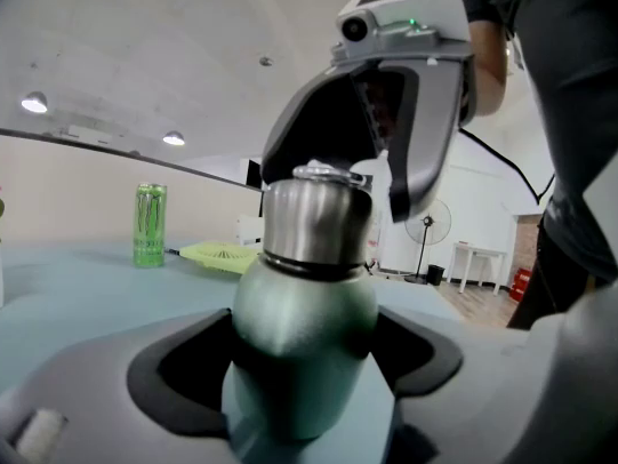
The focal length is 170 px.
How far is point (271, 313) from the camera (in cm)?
7.9
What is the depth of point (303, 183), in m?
0.076
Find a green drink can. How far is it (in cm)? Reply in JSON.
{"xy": [149, 231], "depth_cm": 25.2}
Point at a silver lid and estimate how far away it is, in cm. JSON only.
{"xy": [315, 213], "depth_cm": 7.5}
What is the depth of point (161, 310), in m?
0.160
